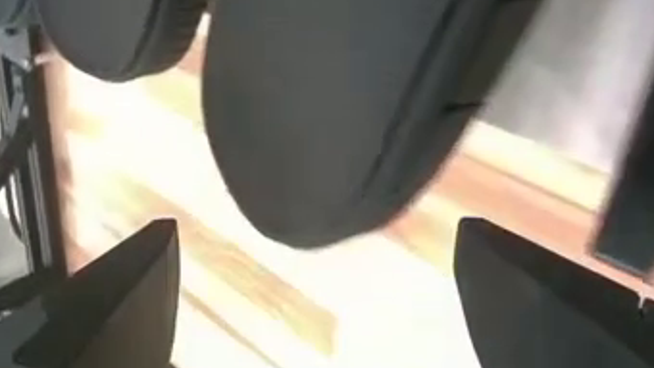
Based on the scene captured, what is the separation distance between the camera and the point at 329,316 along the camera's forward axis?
46.7 cm

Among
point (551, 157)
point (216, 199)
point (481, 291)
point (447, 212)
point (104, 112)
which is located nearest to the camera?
point (481, 291)

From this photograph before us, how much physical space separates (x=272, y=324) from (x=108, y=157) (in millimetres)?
234

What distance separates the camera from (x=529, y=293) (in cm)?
8.6

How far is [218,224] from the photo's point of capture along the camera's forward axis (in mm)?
517

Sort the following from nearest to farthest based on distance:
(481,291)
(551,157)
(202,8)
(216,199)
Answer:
(481,291) < (202,8) < (551,157) < (216,199)

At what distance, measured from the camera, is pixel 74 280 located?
0.253ft

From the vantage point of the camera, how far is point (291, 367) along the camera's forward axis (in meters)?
0.522

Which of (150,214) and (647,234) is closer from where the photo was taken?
(647,234)

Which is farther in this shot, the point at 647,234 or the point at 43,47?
the point at 43,47

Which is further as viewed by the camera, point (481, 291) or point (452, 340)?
point (452, 340)

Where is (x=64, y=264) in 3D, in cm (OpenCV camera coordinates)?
(-33.3, 10.3, 77.2)

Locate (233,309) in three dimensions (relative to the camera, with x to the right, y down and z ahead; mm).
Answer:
(-82, 108, 548)

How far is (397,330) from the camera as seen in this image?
427 mm

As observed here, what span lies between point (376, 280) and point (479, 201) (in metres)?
0.103

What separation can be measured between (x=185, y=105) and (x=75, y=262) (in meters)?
0.361

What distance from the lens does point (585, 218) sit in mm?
316

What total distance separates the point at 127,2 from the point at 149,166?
38.7 cm

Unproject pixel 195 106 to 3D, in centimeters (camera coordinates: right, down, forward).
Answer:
(-10.4, -6.0, 48.2)

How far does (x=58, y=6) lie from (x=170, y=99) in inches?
11.38

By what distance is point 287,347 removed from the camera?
51.7 cm

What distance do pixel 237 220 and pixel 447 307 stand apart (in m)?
0.184

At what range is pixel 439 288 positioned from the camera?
390mm
